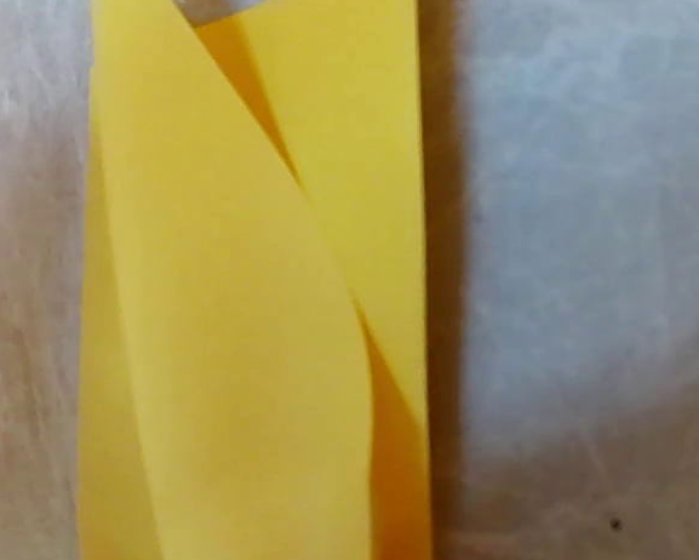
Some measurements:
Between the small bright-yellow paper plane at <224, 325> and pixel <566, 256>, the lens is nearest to pixel <566, 256>.
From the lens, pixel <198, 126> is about 11.4 centimetres away.
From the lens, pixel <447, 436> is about 8.7 centimetres away.
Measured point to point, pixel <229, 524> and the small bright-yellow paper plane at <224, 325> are 2.8 centimetres apart.
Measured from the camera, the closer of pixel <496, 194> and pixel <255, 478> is pixel <496, 194>.
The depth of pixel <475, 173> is 8.5 centimetres.
